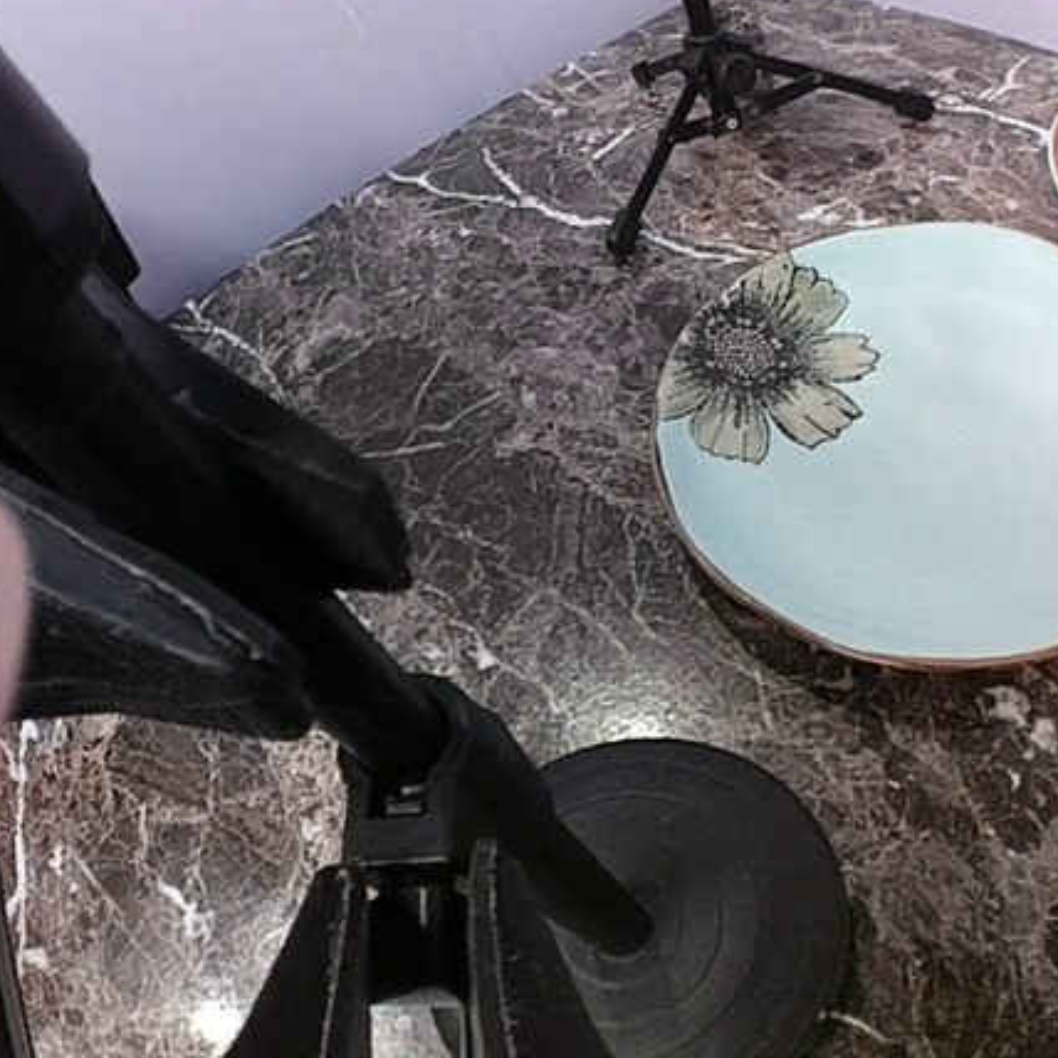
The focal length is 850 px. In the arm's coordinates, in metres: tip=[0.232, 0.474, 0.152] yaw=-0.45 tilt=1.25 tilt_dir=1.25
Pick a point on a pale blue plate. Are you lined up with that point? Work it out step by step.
Pale blue plate: pixel (982, 441)
Going straight down, the gripper lands at: (418, 897)
Error right in the picture ~ 0.154 m
Error up in the picture ~ 0.145 m
Picture right, in the arm's axes = (cos(yaw), sin(yaw)) = (cos(-0.45), sin(-0.45)) = (0.900, -0.435)
Picture up, in the arm's axes = (-sin(yaw), cos(yaw)) = (0.435, 0.900)
Move = error right * picture right + error up * picture up = 0.154 * (0.900, -0.435) + 0.145 * (0.435, 0.900) = (0.202, 0.064) m
Goal = tip + move = (0.232, 0.474) + (0.202, 0.064) = (0.434, 0.538) m
Length of the move = sqrt(0.202**2 + 0.064**2) = 0.212 m
Lined up (within 0.02 m)? 0.212 >= 0.02, so no
